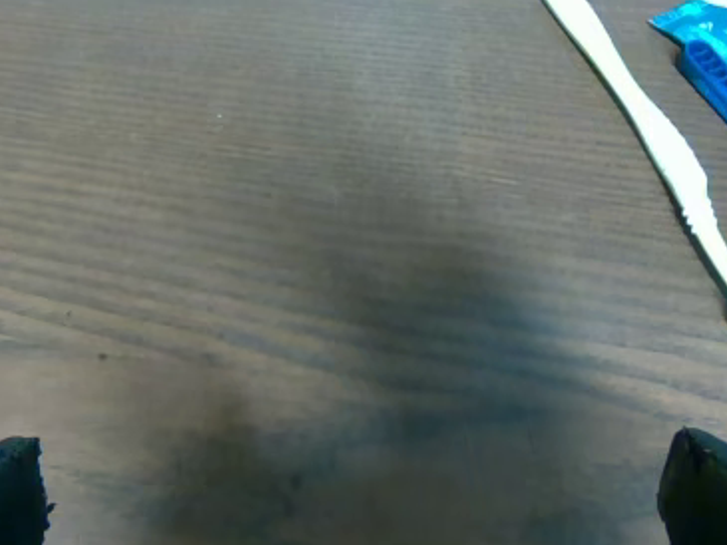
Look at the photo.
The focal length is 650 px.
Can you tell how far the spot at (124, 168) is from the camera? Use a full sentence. Measured from the camera, the spot at (124, 168) is 8.8 inches away.
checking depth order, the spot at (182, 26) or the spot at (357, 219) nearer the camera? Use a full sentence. Looking at the spot at (182, 26) and the spot at (357, 219), the camera sits closer to the spot at (357, 219).
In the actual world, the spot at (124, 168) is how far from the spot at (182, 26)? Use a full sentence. Going straight from the spot at (124, 168) to the spot at (182, 26) covers 2.8 inches.
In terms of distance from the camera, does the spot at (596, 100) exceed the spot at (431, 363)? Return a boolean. True
